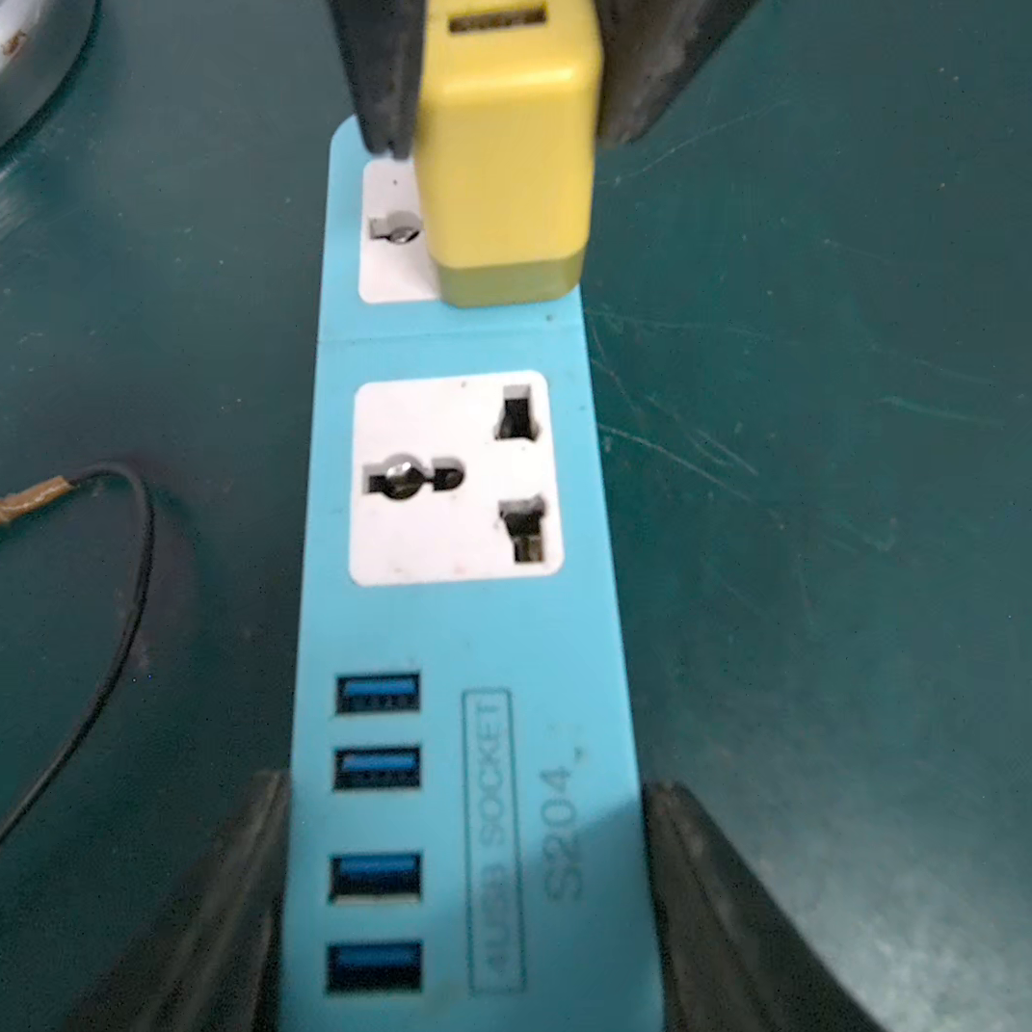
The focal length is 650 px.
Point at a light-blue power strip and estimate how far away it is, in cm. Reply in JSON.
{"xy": [464, 908], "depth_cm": 7.4}
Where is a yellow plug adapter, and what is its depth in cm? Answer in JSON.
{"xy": [503, 148], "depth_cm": 8.2}
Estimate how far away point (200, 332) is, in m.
0.153
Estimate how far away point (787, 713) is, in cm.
11.4
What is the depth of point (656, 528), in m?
0.127
